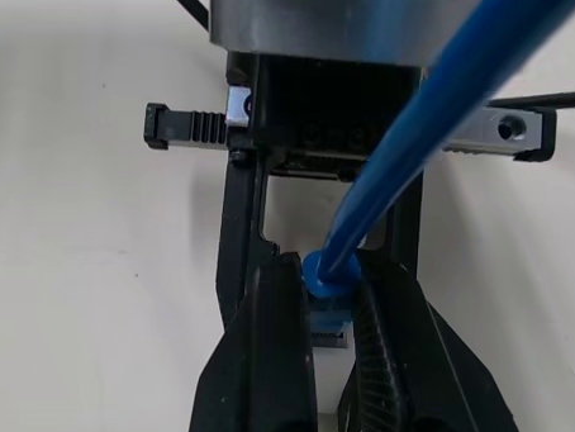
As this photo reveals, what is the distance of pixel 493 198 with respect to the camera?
0.632 feet

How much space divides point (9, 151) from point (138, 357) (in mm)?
100

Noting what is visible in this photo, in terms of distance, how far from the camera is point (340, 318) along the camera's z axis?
9.1cm

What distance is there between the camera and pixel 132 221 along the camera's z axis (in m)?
0.18

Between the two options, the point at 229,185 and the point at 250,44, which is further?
the point at 229,185

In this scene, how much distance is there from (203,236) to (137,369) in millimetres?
50

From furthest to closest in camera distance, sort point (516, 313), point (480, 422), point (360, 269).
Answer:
point (516, 313) > point (360, 269) > point (480, 422)

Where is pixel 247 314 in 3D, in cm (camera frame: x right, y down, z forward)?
(-0.6, 1.5, 7.4)

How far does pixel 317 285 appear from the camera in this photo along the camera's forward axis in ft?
0.28

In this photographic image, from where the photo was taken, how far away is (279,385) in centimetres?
6.2

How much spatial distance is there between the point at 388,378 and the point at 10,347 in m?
0.14

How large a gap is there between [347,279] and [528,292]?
120mm

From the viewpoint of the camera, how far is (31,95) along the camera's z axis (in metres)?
0.21

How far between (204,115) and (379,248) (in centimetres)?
5.7

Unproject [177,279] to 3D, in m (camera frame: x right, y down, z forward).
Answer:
(-0.038, 0.022, 0.170)

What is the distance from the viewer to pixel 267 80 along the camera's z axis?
0.383ft

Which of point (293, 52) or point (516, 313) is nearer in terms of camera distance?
point (293, 52)

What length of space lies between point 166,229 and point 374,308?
0.389ft

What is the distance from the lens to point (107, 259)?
172 millimetres

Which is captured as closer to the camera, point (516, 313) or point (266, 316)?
point (266, 316)

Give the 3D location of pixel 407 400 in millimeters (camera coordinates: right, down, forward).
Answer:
(15, 23, 61)

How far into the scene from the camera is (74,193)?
185mm

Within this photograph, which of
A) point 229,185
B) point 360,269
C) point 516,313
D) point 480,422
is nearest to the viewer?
point 480,422
